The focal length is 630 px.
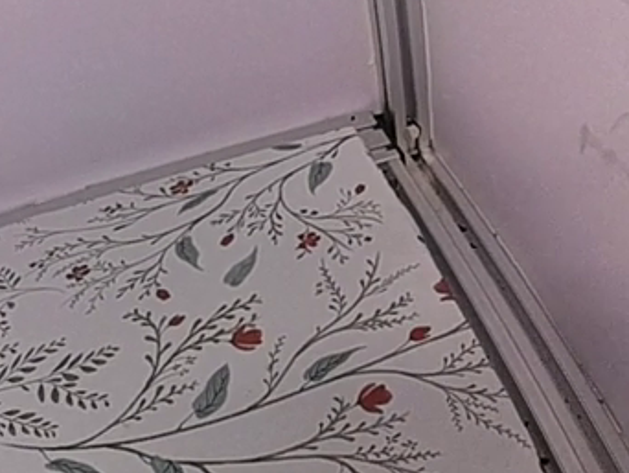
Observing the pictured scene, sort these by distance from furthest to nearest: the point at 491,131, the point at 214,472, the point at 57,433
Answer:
the point at 491,131
the point at 57,433
the point at 214,472

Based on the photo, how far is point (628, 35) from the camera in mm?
211

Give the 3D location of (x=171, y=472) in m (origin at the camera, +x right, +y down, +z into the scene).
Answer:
(-0.062, 0.104, 0.258)

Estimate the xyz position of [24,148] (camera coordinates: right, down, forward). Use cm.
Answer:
(-21.4, -6.7, 42.9)

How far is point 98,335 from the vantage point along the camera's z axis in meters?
0.325

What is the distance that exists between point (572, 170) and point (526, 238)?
2.93 inches

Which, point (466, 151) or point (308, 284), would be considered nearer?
point (308, 284)

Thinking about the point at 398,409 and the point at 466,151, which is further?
the point at 466,151

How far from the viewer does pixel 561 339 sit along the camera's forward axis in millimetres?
292

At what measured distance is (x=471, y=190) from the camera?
16.60 inches

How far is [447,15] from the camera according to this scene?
37.8cm

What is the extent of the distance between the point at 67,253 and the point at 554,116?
30.1 cm

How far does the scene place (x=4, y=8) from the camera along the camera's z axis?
363 millimetres

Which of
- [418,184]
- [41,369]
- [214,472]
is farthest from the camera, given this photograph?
[418,184]

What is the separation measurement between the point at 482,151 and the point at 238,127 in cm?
18.4

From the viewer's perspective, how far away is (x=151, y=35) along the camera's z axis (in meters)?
0.407

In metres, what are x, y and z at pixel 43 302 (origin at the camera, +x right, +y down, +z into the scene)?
(-0.163, 0.040, 0.352)

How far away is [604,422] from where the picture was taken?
0.249 metres

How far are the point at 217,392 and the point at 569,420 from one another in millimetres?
162

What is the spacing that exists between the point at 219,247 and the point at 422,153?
0.176m

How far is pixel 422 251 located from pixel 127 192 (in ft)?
0.690

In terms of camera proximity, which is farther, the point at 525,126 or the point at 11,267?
the point at 11,267

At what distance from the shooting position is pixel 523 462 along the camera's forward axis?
0.785 ft
